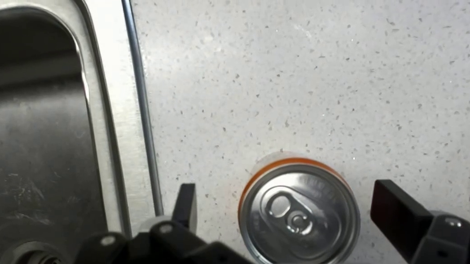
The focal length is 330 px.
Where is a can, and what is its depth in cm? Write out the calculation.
Position in the image: (298, 212)
Endpoints: (238, 210), (357, 207)
Size in the image = √((357 − 238)² + (210 − 207)²) = 119 px
True size ≈ 5.6 cm
Distance = focal length × true size / size in the image = 330 × 5.6 / 119 = 15.5 cm
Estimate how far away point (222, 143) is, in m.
0.264
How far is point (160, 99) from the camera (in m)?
0.268
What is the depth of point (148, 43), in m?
0.266
